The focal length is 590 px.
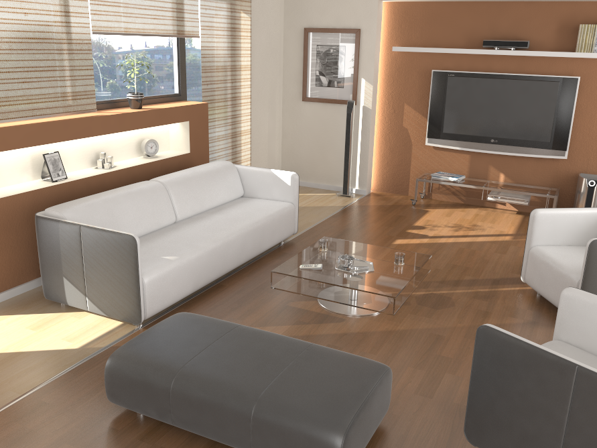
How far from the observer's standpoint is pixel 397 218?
6.55m

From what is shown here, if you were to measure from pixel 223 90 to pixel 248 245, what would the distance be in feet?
7.57

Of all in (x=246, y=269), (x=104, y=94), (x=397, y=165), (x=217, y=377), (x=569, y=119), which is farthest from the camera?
(x=397, y=165)

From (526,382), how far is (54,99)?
3.81 metres

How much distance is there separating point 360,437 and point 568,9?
5508mm

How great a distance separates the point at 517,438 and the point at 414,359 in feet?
3.57

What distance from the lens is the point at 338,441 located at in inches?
94.3

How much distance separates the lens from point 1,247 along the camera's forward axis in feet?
13.7

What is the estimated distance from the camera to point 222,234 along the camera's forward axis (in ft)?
15.1

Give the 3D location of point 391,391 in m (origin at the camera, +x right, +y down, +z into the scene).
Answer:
(0.51, 0.92, 3.25)

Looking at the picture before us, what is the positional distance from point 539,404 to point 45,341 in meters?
2.86

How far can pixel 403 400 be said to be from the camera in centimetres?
317

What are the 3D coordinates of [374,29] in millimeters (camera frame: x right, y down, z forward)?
(894, -2269, 6973)

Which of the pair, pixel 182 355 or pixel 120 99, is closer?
pixel 182 355

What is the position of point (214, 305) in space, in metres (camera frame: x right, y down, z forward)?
(-0.61, 0.58, 4.26)

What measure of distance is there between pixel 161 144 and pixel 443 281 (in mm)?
3061

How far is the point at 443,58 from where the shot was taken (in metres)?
6.94

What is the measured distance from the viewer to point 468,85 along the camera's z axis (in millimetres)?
6803

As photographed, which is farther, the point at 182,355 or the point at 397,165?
the point at 397,165

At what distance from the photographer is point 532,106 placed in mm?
6550

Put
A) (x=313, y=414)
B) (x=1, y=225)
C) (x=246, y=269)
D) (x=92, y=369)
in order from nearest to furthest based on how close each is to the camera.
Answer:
(x=313, y=414)
(x=92, y=369)
(x=1, y=225)
(x=246, y=269)

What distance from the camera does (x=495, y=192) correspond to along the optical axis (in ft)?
22.5

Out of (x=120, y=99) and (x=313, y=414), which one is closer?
(x=313, y=414)
